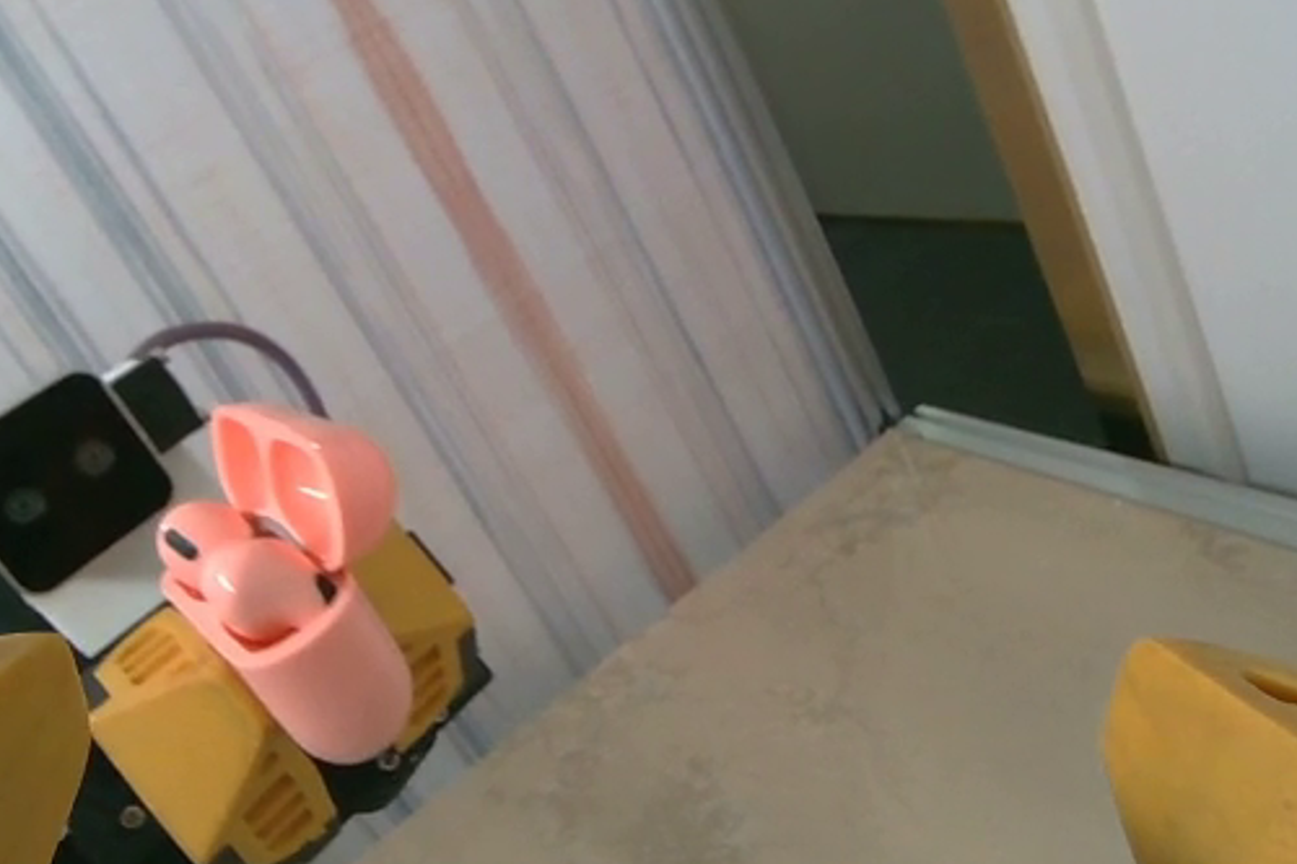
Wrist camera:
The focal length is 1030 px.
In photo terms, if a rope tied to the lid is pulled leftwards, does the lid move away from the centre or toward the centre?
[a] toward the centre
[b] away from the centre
[b]

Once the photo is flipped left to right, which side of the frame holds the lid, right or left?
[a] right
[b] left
[a]

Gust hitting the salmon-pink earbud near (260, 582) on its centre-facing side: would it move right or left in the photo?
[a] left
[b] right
[a]

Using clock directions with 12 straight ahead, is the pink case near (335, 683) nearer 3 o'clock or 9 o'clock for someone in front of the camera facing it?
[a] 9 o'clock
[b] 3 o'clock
[b]

